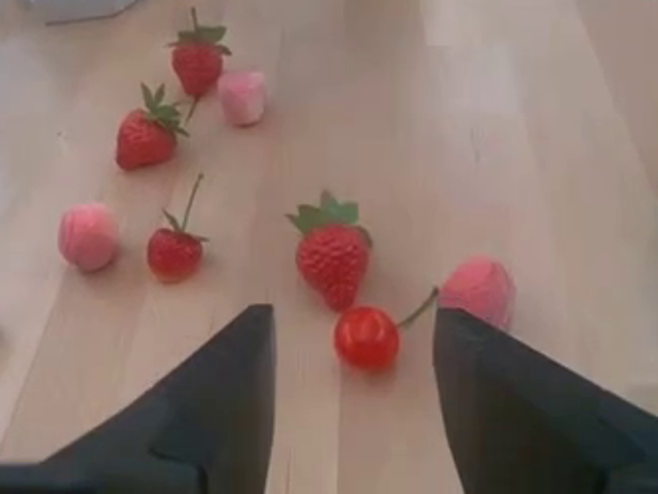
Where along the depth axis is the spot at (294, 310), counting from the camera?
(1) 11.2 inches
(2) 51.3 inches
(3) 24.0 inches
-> (1) 11.2 inches
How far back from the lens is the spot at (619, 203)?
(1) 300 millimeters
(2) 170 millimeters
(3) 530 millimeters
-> (1) 300 millimeters
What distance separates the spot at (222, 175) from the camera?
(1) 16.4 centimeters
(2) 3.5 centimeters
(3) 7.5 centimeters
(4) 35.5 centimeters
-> (4) 35.5 centimeters
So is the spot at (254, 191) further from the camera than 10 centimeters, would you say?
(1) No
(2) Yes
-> (2) Yes
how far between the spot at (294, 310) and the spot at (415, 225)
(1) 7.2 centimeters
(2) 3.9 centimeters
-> (1) 7.2 centimeters
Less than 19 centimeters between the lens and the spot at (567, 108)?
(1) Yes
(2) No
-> (2) No
